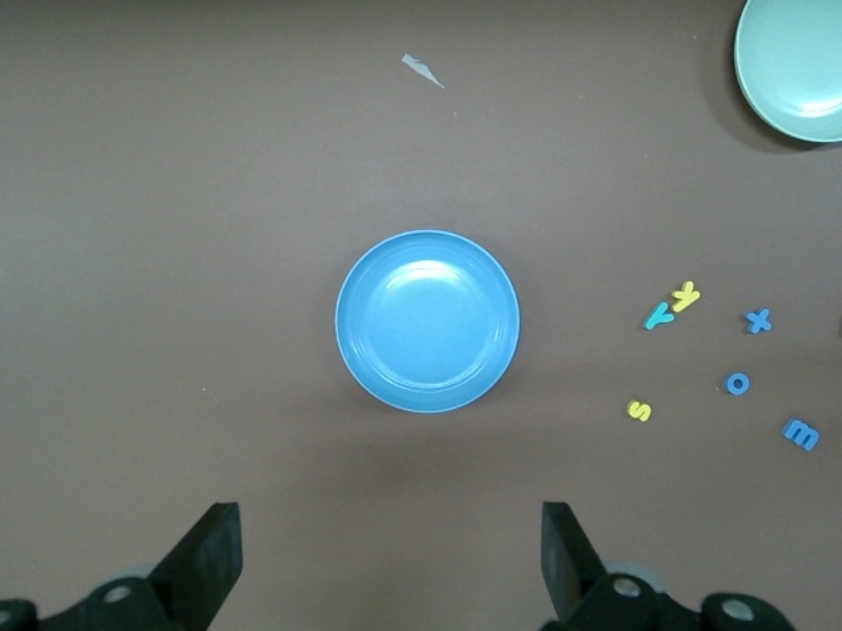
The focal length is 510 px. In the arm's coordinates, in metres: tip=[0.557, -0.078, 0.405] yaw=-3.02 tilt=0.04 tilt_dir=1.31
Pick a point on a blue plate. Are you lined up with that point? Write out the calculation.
Blue plate: at (428, 314)
Going straight down, the gripper lands at: (421, 332)
Error right in the picture ≈ 0.009 m
Error up in the picture ≈ 0.020 m
Picture right, in the arm's axes = (cos(yaw), sin(yaw)) = (cos(-3.02), sin(-3.02)) = (-0.993, -0.121)
Picture up, in the arm's axes = (-sin(yaw), cos(yaw)) = (0.121, -0.993)
Move = error right × picture right + error up × picture up = 0.009 × (-0.993, -0.121) + 0.020 × (0.121, -0.993) = (-0.007, -0.021) m
Goal = tip + move = (0.557, -0.078) + (-0.007, -0.021) = (0.550, -0.099) m
Distance to move = √((-0.007)² + (-0.021)²) = 0.022 m
Lined up (within 0.02 m)? 0.022 ≥ 0.02, so no
